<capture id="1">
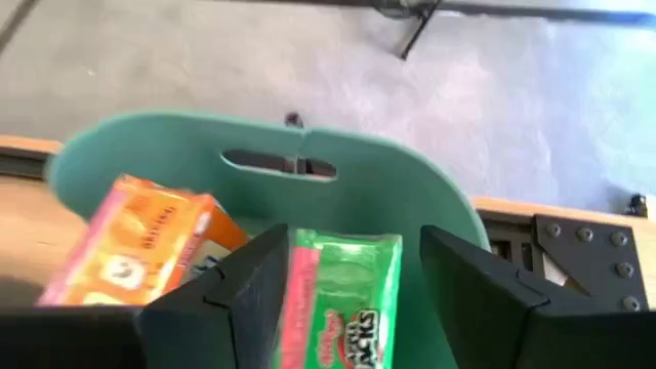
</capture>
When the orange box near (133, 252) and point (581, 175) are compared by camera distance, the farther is point (581, 175).
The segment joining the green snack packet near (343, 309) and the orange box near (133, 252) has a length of 3 inches.
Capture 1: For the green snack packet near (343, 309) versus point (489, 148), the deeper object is point (489, 148).
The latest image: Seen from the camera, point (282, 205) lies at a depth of 8 inches.
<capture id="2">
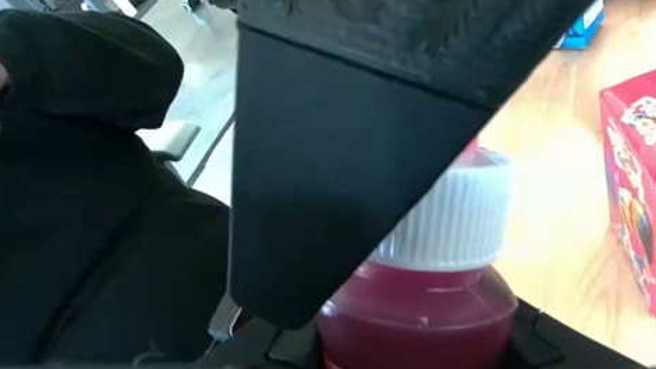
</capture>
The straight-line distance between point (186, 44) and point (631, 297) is 155 inches.
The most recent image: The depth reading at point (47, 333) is 19 inches.
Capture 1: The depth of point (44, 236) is 10 inches.
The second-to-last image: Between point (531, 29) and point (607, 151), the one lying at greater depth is point (531, 29).
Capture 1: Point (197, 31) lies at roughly 57 inches from the camera.
